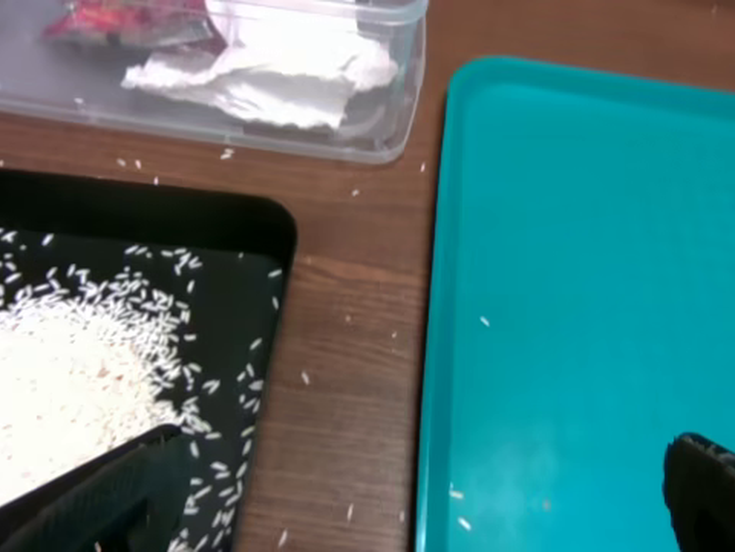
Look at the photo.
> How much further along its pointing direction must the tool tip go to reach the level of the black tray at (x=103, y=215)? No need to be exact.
7 inches
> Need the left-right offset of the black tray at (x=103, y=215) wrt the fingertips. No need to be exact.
Left: 7 inches
